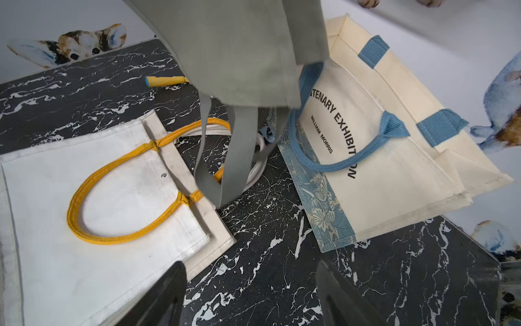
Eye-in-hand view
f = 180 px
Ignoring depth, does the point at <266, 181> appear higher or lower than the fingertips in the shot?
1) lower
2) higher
2

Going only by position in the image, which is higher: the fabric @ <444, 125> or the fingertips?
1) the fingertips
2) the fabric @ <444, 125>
2

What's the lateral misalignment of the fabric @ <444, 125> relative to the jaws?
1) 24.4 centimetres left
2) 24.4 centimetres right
2

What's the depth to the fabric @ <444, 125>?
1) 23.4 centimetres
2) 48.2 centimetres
1

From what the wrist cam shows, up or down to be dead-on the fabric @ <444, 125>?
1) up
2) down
1

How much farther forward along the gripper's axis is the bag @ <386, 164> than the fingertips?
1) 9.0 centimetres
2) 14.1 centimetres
2

